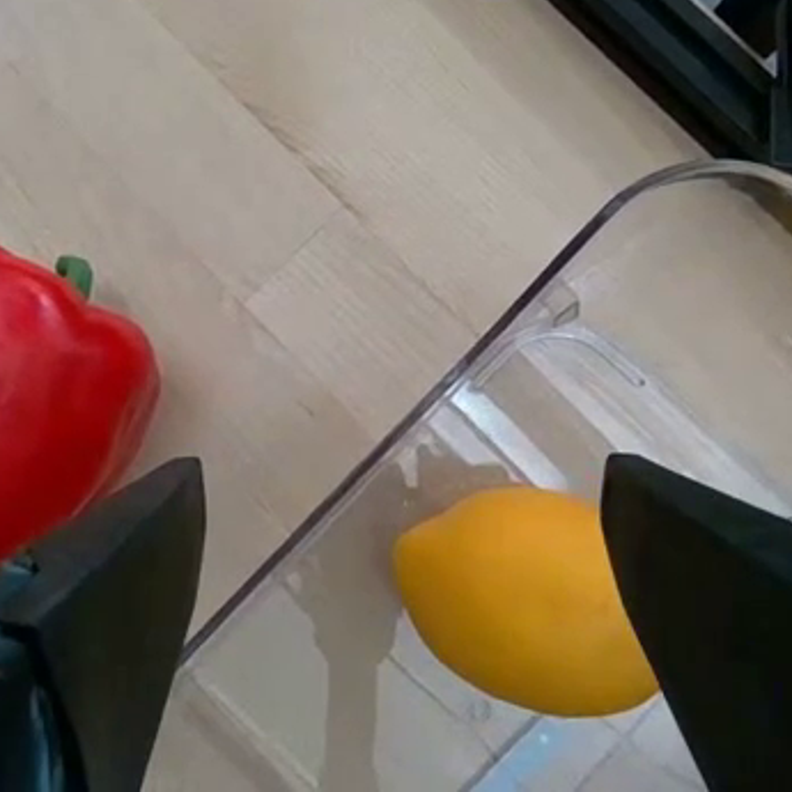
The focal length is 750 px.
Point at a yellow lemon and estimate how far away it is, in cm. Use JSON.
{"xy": [536, 598], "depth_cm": 18.1}
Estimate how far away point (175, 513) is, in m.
0.091
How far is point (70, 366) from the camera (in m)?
0.183
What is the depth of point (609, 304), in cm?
24.2
